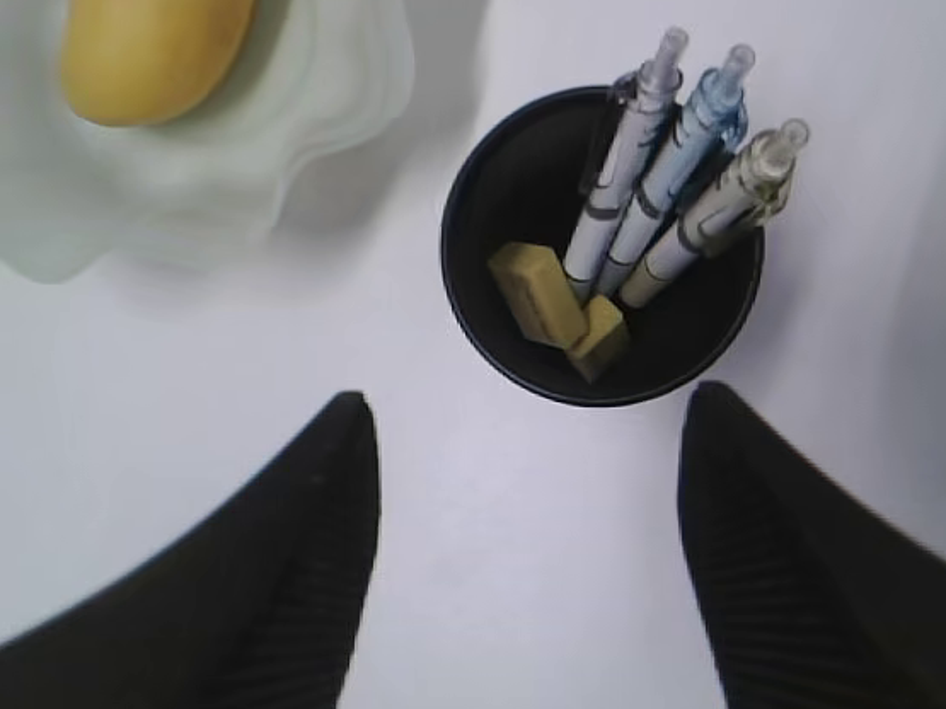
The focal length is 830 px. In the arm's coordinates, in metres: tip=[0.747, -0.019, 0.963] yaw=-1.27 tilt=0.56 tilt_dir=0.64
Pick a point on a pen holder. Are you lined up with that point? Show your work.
Pen holder: at (483, 207)
Going straight down, the gripper lands at: (628, 398)
Offset right in the picture ≈ -0.035 m
Offset up in the picture ≈ 0.058 m
Picture right, in the arm's axes = (cos(yaw), sin(yaw)) = (cos(-1.27), sin(-1.27)) = (0.296, -0.955)
Picture up, in the arm's axes = (-sin(yaw), cos(yaw)) = (0.955, 0.296)
Move = offset right * picture right + offset up * picture up = -0.035 * (0.296, -0.955) + 0.058 * (0.955, 0.296) = (0.045, 0.051) m
New position = tip + move = (0.747, -0.019) + (0.045, 0.051) = (0.792, 0.032) m
Distance to move = sqrt(0.045^2 + 0.051^2) = 0.068 m
Lined up (within 0.02 m)? 0.068 >= 0.02, so no
